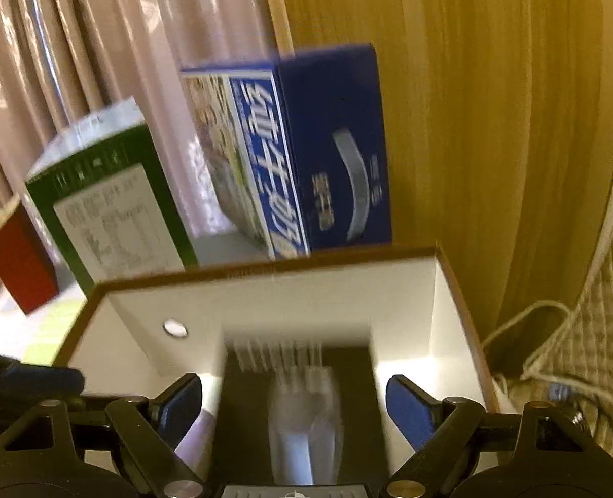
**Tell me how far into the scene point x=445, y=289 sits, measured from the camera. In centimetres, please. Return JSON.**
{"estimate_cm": 21.4}

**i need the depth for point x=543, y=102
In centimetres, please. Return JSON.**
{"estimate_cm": 42.0}

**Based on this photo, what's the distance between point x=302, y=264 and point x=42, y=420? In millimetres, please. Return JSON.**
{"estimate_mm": 187}

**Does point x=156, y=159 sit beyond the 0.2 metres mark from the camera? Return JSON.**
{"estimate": true}

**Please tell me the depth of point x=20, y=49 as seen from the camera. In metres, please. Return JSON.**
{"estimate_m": 0.944}

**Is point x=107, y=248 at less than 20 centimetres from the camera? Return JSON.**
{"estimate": false}

